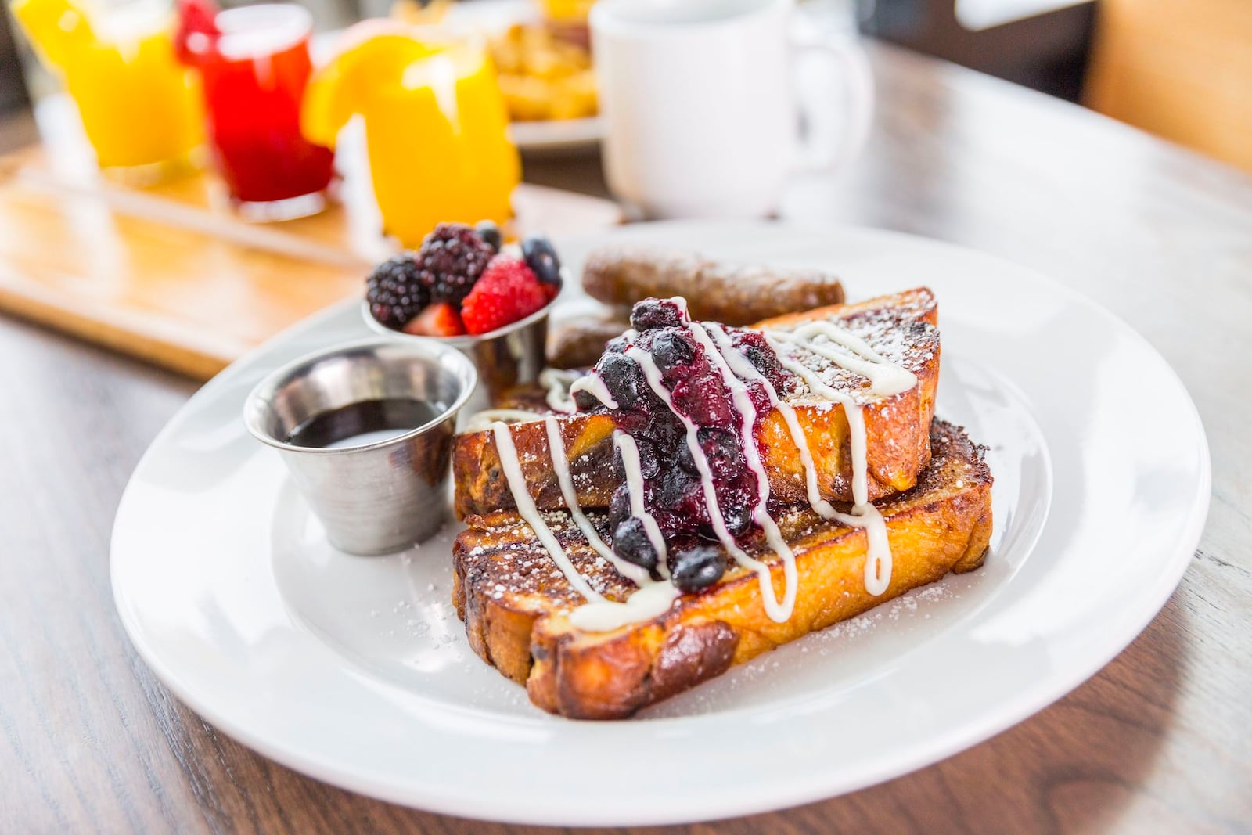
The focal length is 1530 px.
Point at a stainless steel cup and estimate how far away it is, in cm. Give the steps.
Position in the image: (371, 471)
Opposite edges: (346, 346), (396, 548)
Span in the image = sqrt((396 - 346)^2 + (548 - 346)^2) = 208 px
True span ≈ 5.7 cm
Depth = focal length * true span / span in the image = 1530 * 5.7 / 208 = 41.9 cm
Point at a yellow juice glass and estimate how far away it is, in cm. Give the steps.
Position in the image: (419, 125)
Opposite edges: (343, 35), (501, 221)
Span in the image = sqrt((501 - 343)^2 + (221 - 35)^2) = 244 px
True span ≈ 8.5 cm
Depth = focal length * true span / span in the image = 1530 * 8.5 / 244 = 53.3 cm
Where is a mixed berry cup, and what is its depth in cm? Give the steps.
Position in the image: (471, 302)
Opposite edges: (371, 275), (546, 325)
Span in the image = sqrt((546 - 371)^2 + (325 - 275)^2) = 182 px
True span ≈ 5.4 cm
Depth = focal length * true span / span in the image = 1530 * 5.4 / 182 = 45.4 cm
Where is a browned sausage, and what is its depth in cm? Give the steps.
Position in the image: (707, 284)
Opposite edges: (582, 271), (843, 300)
Span in the image = sqrt((843 - 582)^2 + (300 - 271)^2) = 263 px
True span ≈ 7.8 cm
Depth = focal length * true span / span in the image = 1530 * 7.8 / 263 = 45.4 cm
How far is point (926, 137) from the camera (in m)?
0.611
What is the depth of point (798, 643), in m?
0.368
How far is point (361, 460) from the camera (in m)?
0.400
